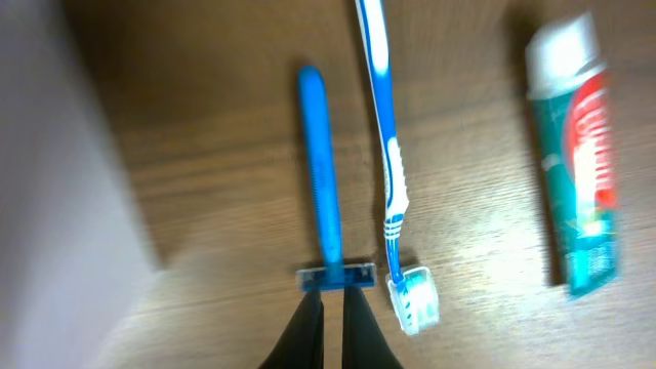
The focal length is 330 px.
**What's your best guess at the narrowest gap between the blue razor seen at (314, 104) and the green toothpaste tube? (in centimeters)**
8.6

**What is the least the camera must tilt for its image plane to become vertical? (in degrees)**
71

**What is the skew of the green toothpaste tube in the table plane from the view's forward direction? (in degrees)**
22

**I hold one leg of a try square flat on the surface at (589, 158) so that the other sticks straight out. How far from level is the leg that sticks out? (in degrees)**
85

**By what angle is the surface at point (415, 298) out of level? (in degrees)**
9

